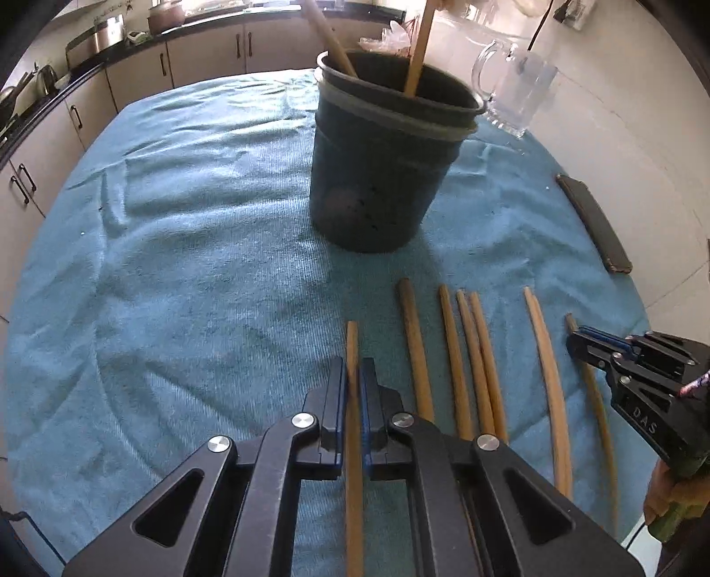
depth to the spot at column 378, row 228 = 14.7 centimetres
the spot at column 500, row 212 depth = 21.1 centimetres
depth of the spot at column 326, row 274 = 15.4 centimetres
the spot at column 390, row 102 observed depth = 8.0 centimetres
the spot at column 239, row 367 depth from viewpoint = 12.3 centimetres
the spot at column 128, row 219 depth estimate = 15.0 centimetres
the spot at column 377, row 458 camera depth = 6.6 centimetres
